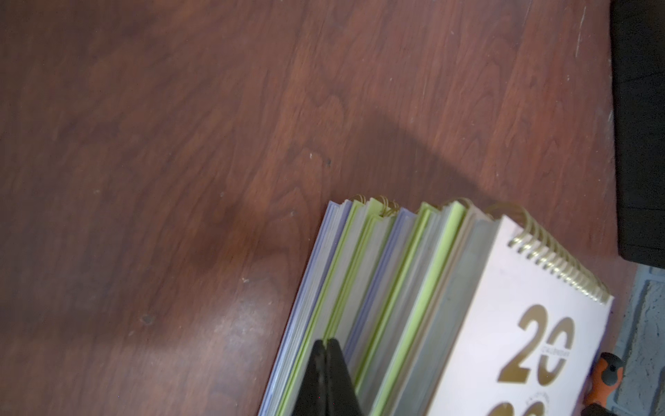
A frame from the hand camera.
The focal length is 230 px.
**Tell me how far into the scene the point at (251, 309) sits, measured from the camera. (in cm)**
Depth: 13 cm.

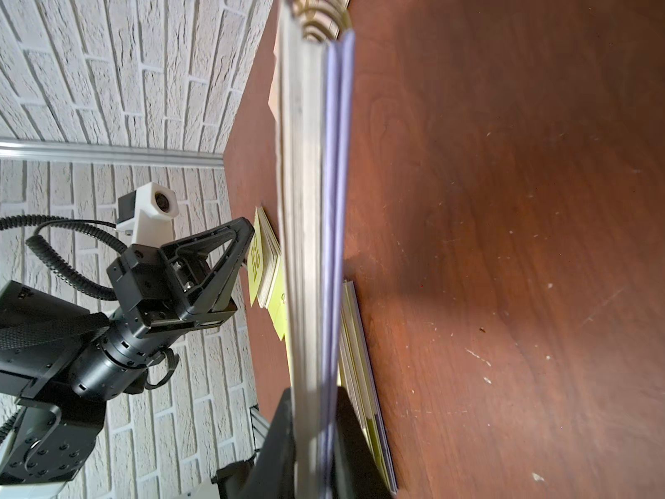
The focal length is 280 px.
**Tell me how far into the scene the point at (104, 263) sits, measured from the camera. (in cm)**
Depth: 71 cm.

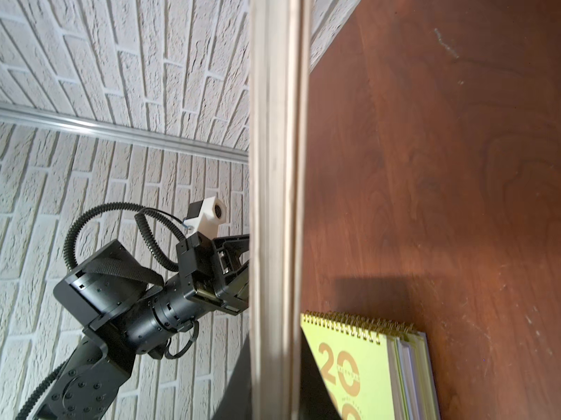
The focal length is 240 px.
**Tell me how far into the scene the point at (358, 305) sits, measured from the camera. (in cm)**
Depth: 32 cm.

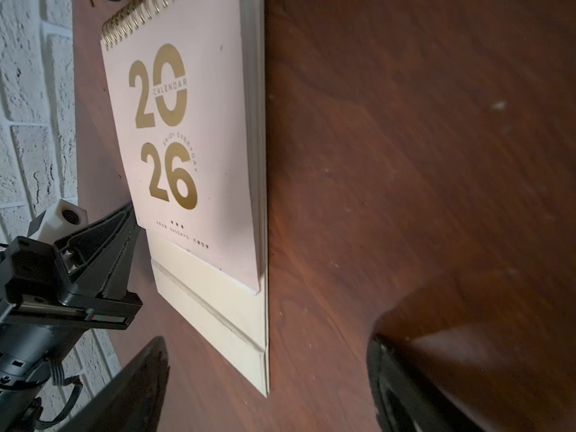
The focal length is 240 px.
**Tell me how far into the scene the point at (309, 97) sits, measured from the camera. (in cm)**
Depth: 9 cm.

